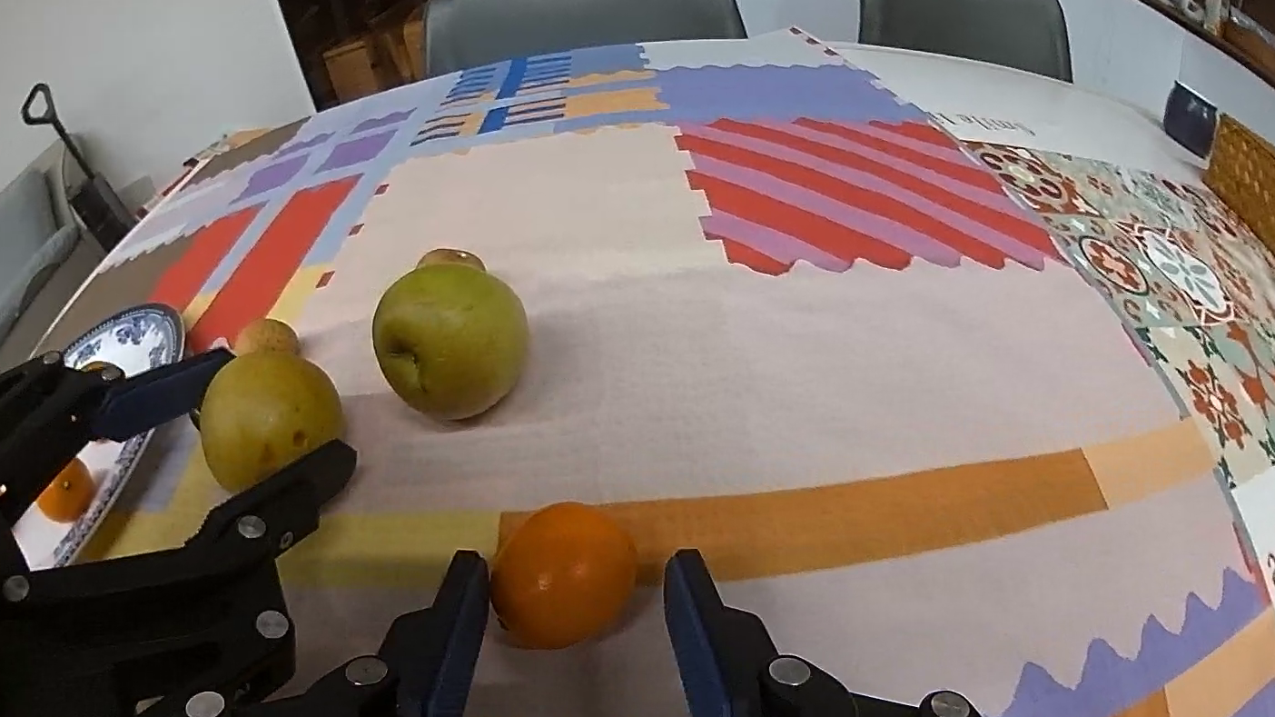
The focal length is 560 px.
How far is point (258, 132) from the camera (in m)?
1.279
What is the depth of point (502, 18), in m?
0.519
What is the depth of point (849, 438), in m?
0.153
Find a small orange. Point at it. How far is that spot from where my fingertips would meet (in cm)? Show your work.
Where the fingertips would meet: pixel (581, 570), depth ≈ 12.9 cm
Small orange: pixel (562, 588), depth ≈ 11.1 cm
Ahead = object depth - fingertip depth = 11.1 - 12.9 = -1.8 cm
Right of the fingertips ≈ -0.4 cm
Down from the fingertips ≈ -0.1 cm
Straight-line distance = sqrt(ahead^2 + right^2 + down^2) = sqrt((-1.8)^2 + (-0.4)^2 + (-0.1)^2) = 1.8 cm
